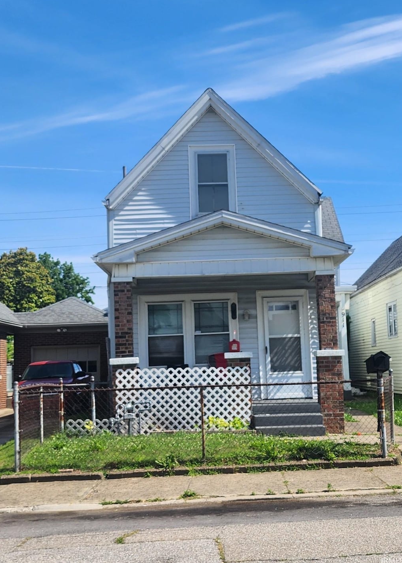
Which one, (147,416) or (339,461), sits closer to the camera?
(339,461)

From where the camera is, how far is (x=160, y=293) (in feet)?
48.4

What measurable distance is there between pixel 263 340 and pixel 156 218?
393 cm

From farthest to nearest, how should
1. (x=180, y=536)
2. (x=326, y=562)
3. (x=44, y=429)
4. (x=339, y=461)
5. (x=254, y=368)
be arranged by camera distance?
1. (x=254, y=368)
2. (x=44, y=429)
3. (x=339, y=461)
4. (x=180, y=536)
5. (x=326, y=562)

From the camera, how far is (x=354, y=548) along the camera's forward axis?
5569mm

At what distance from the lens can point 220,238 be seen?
13.2 metres

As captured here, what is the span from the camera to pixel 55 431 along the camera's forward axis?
12267mm

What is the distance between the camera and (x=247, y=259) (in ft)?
42.9

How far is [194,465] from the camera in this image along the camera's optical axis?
9.69 m

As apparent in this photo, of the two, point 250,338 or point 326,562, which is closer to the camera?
point 326,562

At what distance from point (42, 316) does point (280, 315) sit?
13452 mm

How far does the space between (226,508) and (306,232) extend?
7.68 m

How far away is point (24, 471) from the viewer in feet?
32.2

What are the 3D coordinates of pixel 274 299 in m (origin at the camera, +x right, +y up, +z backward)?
(1.76, -0.44, -14.95)

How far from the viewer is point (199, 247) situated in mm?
13212

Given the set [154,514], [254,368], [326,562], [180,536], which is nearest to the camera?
[326,562]

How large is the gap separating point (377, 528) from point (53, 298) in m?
48.8

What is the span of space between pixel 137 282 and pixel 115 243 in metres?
1.22

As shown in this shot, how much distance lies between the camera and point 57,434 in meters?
12.0

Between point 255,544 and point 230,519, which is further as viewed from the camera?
point 230,519

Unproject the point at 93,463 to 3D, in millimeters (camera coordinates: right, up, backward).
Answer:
(-1678, -2841, -9757)

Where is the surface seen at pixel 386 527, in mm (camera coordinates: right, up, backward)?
(1849, -2449, -6221)

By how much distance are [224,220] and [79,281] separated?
56736mm
